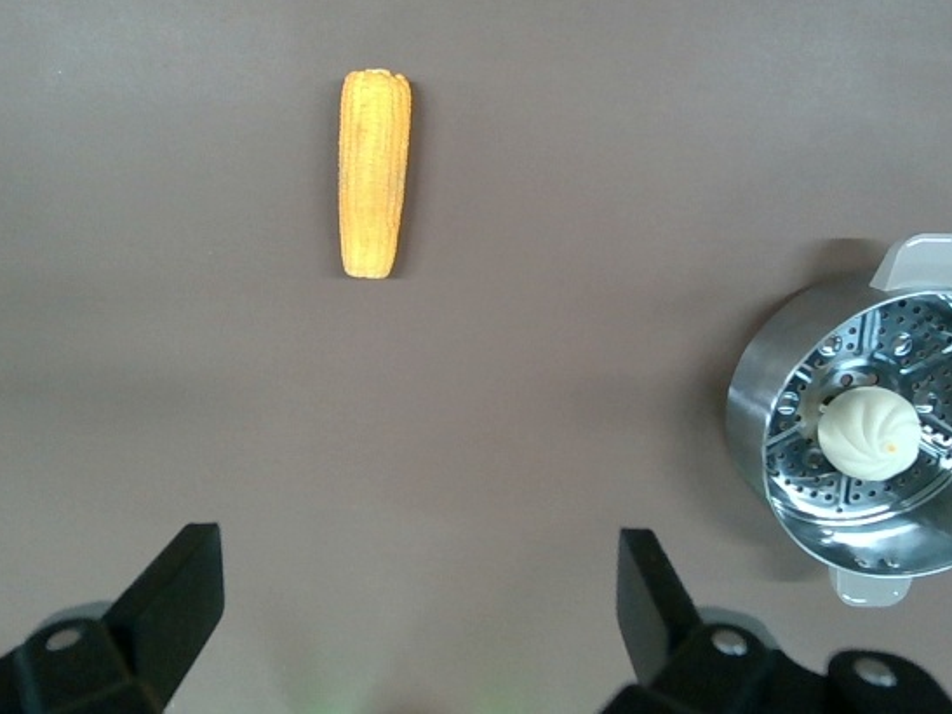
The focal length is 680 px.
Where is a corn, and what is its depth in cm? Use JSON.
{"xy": [375, 108], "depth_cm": 48.1}
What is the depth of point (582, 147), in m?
0.53
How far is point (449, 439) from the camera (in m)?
0.59
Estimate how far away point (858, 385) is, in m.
0.58
